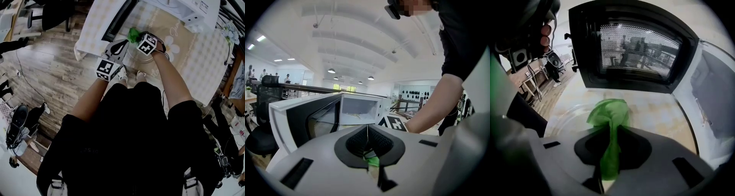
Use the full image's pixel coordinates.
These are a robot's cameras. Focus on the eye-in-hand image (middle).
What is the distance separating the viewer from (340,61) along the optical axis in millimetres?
3749

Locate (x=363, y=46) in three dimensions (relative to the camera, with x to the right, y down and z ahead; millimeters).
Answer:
(-191, -2765, 2514)

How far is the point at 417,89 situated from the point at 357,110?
17.444 ft

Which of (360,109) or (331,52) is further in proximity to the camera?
(331,52)

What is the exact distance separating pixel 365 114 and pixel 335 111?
37.5 centimetres

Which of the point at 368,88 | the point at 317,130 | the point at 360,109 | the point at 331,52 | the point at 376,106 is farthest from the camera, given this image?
the point at 368,88

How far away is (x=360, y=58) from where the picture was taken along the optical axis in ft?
11.890

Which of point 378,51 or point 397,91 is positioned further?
point 397,91

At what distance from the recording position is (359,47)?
265.2cm

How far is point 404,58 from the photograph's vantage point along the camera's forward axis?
112.74 inches

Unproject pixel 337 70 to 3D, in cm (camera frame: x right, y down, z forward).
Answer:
(-282.5, -256.4, 490.3)

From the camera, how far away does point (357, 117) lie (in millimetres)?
530

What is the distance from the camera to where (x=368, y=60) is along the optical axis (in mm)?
3745

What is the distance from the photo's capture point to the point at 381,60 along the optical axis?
3581mm

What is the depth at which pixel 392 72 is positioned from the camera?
398.6 centimetres

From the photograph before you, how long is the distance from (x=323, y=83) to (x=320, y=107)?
22.189 ft

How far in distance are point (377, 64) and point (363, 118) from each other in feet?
15.102

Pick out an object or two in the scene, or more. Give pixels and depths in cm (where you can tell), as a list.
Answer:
- microwave [359, 111]: 61.4 cm
- green cloth [373, 161]
